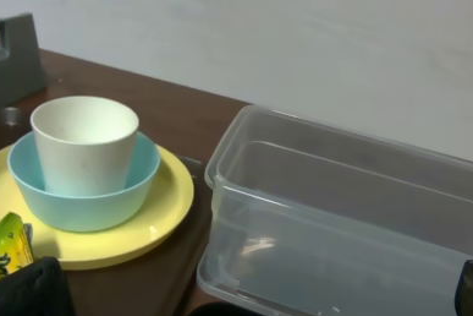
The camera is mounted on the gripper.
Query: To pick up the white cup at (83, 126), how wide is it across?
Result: approx. 6.7cm
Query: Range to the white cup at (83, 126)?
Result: approx. 32.4cm
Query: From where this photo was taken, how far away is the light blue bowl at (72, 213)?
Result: approx. 30.0cm
